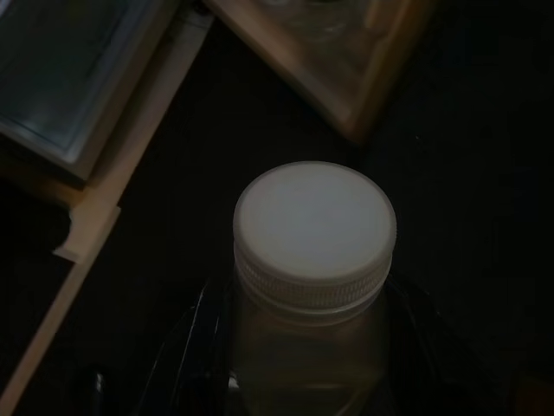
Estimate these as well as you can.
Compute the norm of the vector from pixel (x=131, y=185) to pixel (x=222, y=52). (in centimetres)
Around 18.8 cm, point to point.
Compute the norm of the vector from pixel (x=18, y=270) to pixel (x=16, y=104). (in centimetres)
Around 17.2 cm, point to point.
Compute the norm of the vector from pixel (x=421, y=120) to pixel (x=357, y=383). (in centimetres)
Around 36.7 cm, point to point.
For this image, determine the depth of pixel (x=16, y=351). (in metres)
Somewhere near 0.353 m.
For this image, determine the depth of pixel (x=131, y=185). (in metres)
I'd estimate 0.384 m.
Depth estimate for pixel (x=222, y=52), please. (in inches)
Depth: 16.2 in.
